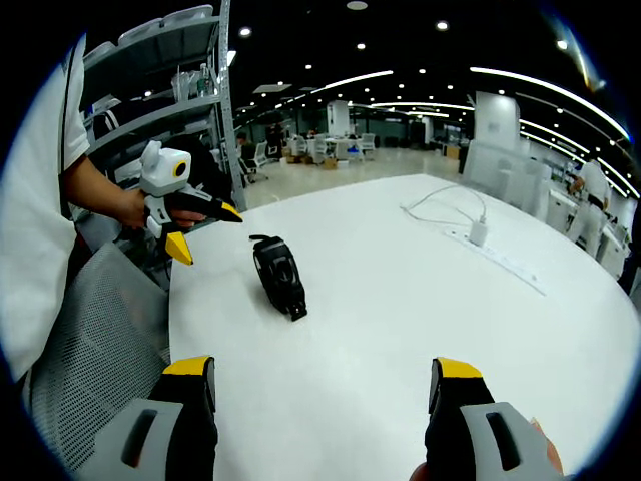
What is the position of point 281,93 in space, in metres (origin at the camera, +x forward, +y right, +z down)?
(4.026, -1.007, -3.922)

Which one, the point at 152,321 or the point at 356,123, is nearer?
the point at 152,321

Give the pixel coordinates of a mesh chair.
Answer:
(90,341)

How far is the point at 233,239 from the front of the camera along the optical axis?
1.507 ft

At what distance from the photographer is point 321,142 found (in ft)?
11.93

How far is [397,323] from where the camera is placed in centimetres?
25.4

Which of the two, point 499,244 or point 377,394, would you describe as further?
point 499,244

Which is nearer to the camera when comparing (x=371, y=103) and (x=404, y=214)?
(x=404, y=214)

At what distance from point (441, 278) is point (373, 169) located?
141.55 inches

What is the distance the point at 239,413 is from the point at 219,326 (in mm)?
129

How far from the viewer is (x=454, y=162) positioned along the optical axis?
13.783 feet

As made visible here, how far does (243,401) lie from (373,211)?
0.51 m

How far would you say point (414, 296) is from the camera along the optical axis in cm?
29.0

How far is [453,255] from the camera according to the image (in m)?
0.37

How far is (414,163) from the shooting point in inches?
152.35

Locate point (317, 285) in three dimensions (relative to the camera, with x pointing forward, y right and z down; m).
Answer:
(0.323, -0.008, 0.047)

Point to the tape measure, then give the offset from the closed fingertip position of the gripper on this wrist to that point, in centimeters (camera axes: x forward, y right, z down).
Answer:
(279,276), offset (13.2, -5.7, -3.5)

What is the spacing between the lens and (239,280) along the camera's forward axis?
0.34 metres

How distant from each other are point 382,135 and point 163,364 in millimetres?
5933
